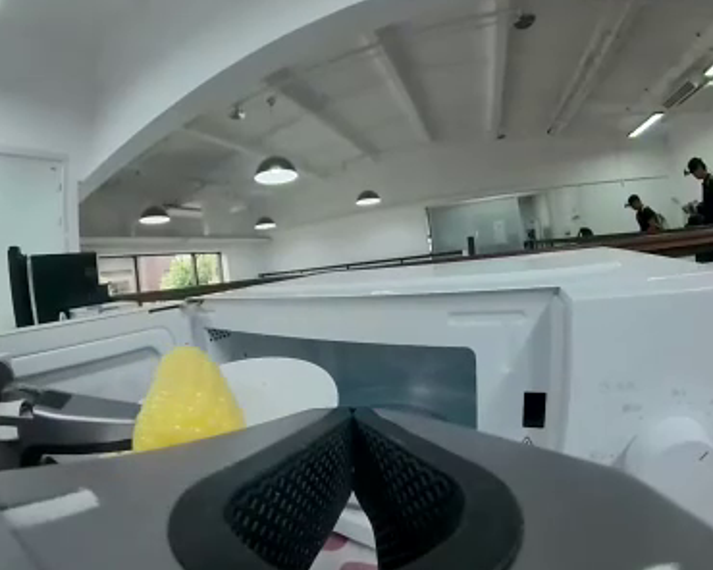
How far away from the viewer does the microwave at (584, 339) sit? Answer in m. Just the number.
0.10
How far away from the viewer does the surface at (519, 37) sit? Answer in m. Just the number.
2.34
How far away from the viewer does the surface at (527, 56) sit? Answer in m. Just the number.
2.63
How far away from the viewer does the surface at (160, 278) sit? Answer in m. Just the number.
5.11
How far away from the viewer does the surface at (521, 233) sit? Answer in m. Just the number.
4.75
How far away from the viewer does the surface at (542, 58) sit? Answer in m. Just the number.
2.62
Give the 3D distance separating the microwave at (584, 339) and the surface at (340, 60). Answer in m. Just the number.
3.66
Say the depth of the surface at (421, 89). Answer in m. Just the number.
3.40
